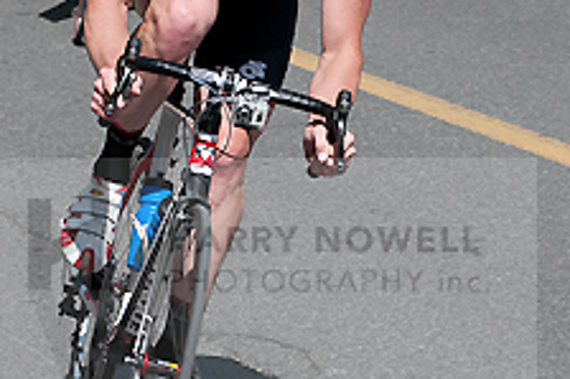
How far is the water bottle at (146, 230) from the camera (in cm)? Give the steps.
Edge pixels: (162, 180), (127, 266)
Real span ≈ 24.8 cm
Apparent span = √((162 − 127)² + (266 − 180)²) = 93 px
Focal length ≈ 3340 px
Distance = focal length × real span / apparent span = 3340 × 24.8 / 93 = 890.7 cm
